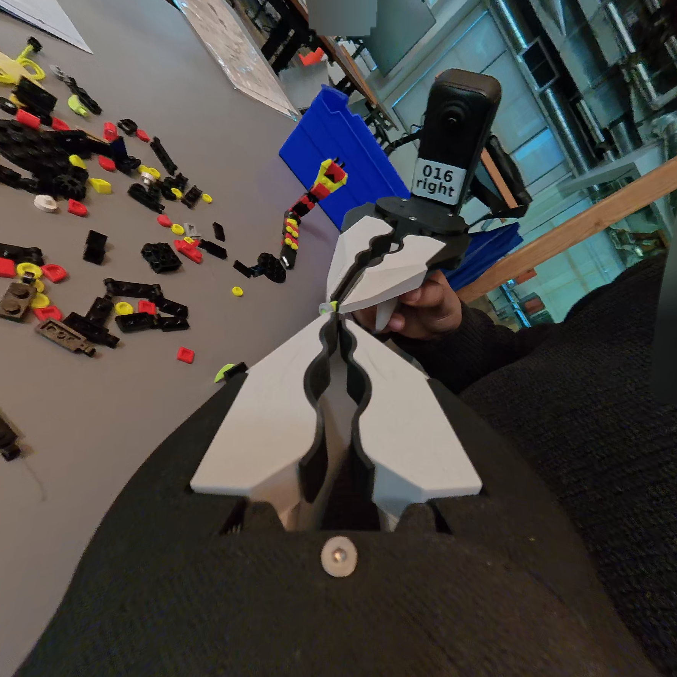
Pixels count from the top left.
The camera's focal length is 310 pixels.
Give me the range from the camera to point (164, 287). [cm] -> 19.6 centimetres
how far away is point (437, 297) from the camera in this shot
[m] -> 0.237 metres
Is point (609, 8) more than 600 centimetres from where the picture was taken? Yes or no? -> no
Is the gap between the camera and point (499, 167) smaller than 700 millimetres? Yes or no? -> no
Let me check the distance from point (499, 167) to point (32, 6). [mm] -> 1684 millimetres
